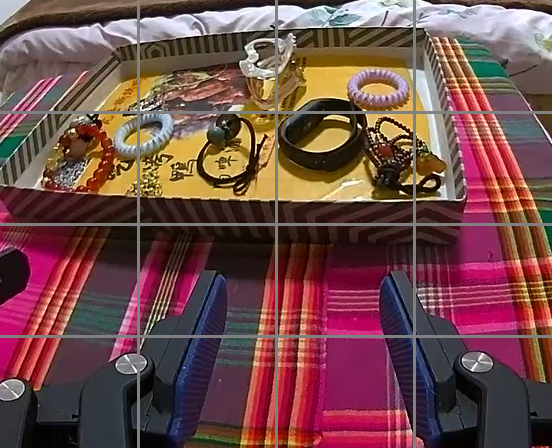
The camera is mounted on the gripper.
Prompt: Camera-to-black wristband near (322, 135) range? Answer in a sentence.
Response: It's about 29.5cm away.

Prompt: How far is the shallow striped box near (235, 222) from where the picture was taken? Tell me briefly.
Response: Approximately 23.0cm.

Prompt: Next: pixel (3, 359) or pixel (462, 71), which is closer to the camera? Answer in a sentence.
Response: Pixel (3, 359) is nearer the lens.

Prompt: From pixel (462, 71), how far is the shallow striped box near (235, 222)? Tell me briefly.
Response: Around 26.4cm, point to point.

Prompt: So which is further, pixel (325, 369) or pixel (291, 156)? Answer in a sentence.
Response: Pixel (291, 156) is further away.

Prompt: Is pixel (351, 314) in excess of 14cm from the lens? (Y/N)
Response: Y.

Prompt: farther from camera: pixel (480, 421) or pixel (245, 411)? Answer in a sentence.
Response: I'd go with pixel (245, 411).

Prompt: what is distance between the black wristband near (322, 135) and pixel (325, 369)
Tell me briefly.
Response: Just about 17.2cm.

